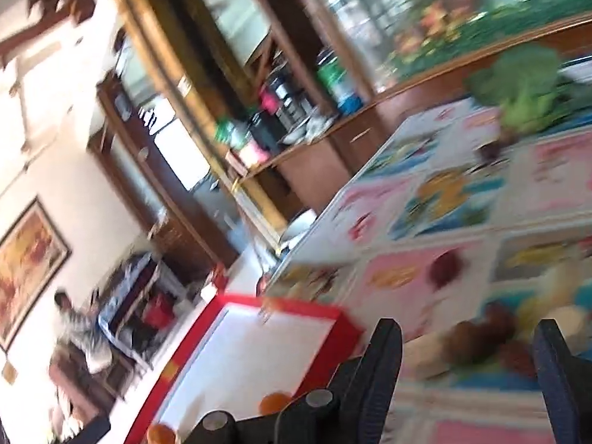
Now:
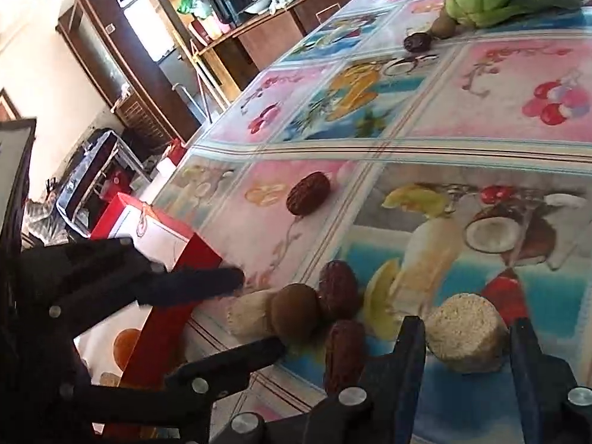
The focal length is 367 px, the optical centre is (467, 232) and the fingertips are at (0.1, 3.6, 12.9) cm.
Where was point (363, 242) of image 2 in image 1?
[504, 291]
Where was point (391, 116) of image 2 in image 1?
[490, 207]
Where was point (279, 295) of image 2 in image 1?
[456, 331]
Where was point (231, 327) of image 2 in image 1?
[411, 364]
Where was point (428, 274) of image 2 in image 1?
[563, 297]
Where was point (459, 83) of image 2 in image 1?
[536, 176]
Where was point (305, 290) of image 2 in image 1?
[478, 323]
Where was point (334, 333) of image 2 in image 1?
[504, 350]
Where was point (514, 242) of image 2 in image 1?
out of view
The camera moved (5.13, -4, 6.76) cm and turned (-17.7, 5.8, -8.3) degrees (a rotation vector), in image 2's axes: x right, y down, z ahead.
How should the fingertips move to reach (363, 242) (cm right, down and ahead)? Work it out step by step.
In image 1: (504, 291)
Lens distortion: small
Corrected for the turn = (504, 291) rotated by (17.7, -5.8, 8.3) degrees = (466, 179)
Shift in x = 466 - 363 = 103 px
Pixels from centre = 466 - 467 = -1 px
Depth = (focal length · move right - pixels from centre · move ahead) / shift = (367 · 5.13 - (-1) · 6.76) / 103 = (1882.71 - (-6.76)) / 103 = 1889.47 / 103 = 18.3 cm
Right of the camera = (x - centre x) · depth / focal length = (363 - 467) · 18.3 / 367 = -5.2 cm
Down from the camera = (y - centre y) · depth / focal length = (242 - 232) · 18.3 / 367 = 0.5 cm
From the fingertips = (right, down, depth) - fingertips = (-5.2, 0.5, 18.3) - (0.1, 3.6, 12.9) = (-5.3, -3.1, 5.4) cm
Between the fingers? no
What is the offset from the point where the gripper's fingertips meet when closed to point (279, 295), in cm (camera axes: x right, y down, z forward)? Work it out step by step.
In image 1: (456, 331)
Lens distortion: too large to triangulate
Depth by eye ≈ 14.4 cm
Right of the camera ≈ -8.2 cm
Down from the camera ≈ 2.8 cm
From the fingertips = (right, down, depth) - fingertips = (-8.2, 2.8, 14.4) - (0.1, 3.6, 12.9) = (-8.3, -0.8, 1.5) cm
Between the fingers? no
